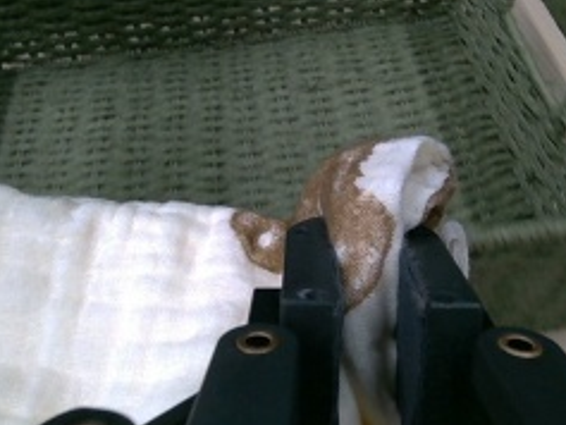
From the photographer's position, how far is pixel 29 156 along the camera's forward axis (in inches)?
13.98

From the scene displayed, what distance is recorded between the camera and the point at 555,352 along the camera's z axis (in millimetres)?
65

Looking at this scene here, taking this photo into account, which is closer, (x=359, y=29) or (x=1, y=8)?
(x=1, y=8)

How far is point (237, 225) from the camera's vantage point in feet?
0.33

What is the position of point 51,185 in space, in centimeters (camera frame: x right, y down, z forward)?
(-14.9, -1.8, 34.1)

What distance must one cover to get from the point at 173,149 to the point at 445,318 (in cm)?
30.2

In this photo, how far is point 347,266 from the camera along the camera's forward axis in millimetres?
87

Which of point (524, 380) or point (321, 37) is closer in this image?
point (524, 380)

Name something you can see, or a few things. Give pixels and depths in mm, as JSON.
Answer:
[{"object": "basket", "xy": [194, 115], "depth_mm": 367}]

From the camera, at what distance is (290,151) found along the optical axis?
1.126 ft

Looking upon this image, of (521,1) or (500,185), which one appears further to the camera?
(521,1)

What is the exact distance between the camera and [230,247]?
0.10 m

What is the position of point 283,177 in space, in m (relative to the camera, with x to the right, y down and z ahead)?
(0.000, -0.022, 0.332)

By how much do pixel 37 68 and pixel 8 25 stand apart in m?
0.04

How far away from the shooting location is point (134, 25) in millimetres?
382

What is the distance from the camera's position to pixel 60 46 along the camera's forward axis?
15.38 inches

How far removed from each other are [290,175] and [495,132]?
0.14 metres

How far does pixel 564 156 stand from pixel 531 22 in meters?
0.19
